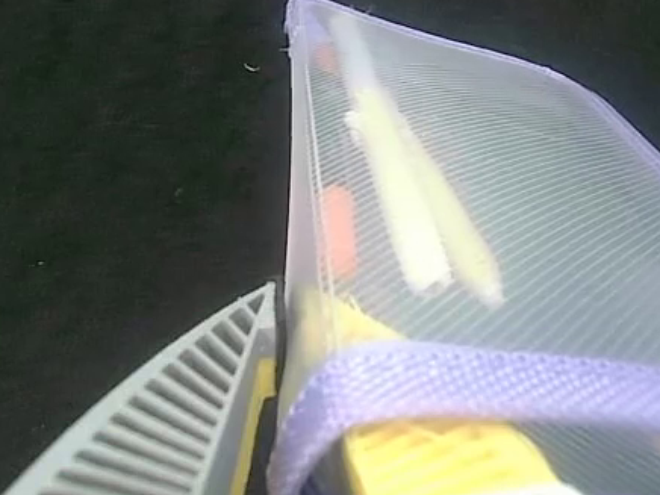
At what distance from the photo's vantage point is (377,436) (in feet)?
0.306

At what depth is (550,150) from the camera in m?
0.247

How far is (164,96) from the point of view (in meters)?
0.262

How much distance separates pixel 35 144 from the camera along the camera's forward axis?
0.255 m

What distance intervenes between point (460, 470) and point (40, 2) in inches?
9.65

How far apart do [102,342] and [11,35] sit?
0.119 meters

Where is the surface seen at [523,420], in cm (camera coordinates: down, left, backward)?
(2.3, -2.6, -9.4)

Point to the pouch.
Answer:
[527,224]

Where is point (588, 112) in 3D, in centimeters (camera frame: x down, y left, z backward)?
(-5.5, -10.5, -27.4)

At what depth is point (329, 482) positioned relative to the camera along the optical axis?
0.329ft

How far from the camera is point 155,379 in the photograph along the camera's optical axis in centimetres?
10.6

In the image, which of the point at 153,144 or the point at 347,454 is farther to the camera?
the point at 153,144

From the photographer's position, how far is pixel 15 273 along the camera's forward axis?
25.0 cm

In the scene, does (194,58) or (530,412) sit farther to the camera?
(194,58)

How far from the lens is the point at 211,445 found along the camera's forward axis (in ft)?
0.316

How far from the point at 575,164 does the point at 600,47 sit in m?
0.069
